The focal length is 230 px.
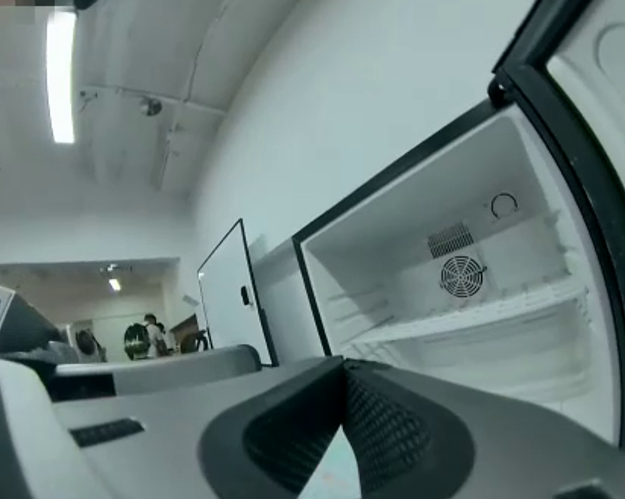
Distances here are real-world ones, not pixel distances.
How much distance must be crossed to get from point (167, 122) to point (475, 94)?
2.530 metres

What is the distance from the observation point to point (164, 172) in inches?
97.52

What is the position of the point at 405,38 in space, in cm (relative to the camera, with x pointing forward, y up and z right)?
(64.4, 82.5, 33.9)

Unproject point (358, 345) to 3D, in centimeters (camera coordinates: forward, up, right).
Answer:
(38.4, -17.1, 7.9)

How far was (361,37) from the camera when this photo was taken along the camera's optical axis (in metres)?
0.798

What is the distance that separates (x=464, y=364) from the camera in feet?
1.186

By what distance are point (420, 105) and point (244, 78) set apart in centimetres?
171.2

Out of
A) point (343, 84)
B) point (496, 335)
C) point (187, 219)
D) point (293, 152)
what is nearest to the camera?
point (496, 335)

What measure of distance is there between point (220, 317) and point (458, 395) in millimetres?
1864

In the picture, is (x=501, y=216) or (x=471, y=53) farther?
(x=471, y=53)

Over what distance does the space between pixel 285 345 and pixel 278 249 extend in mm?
633

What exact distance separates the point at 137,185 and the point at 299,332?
2892mm

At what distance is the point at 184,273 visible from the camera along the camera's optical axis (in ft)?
8.881

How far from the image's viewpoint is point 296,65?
1.162 m

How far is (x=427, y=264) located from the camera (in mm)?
420

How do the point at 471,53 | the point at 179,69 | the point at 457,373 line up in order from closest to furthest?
the point at 457,373, the point at 471,53, the point at 179,69

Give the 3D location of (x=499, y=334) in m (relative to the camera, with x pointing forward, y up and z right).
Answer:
(0.314, -0.156, 0.326)

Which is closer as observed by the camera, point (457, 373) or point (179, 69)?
point (457, 373)

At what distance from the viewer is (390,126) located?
2.406 ft

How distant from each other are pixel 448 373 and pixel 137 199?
11.415ft

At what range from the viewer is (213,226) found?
86.12 inches

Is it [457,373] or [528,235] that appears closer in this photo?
[528,235]

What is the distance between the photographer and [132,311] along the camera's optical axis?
3670 mm
